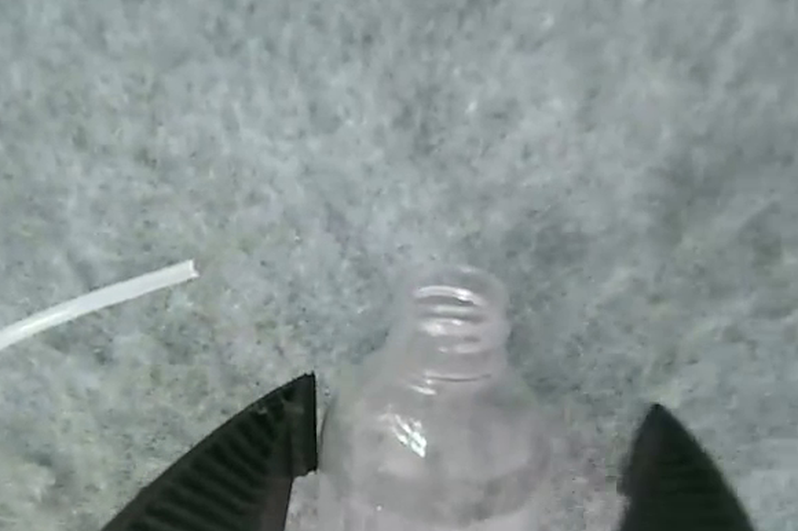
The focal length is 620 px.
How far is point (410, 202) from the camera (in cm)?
12.3
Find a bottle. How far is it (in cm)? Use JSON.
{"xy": [435, 450], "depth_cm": 13.0}
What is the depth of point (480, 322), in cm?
13.1
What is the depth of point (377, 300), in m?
0.130
